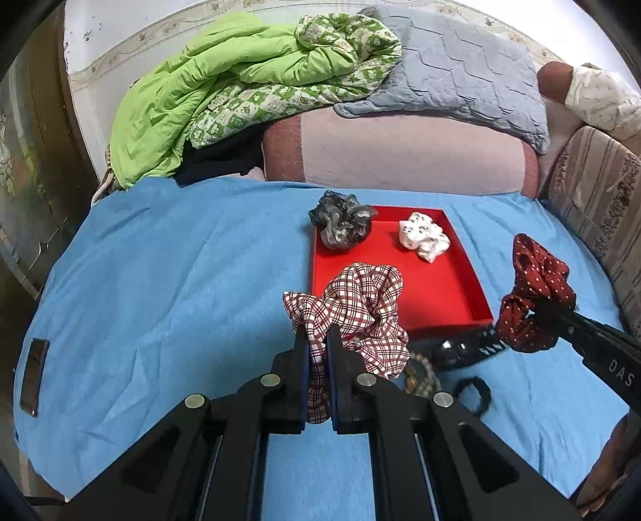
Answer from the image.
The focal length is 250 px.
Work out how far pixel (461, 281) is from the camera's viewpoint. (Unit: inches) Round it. 13
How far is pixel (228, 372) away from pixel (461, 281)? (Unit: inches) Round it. 14
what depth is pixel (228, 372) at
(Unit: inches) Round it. 10
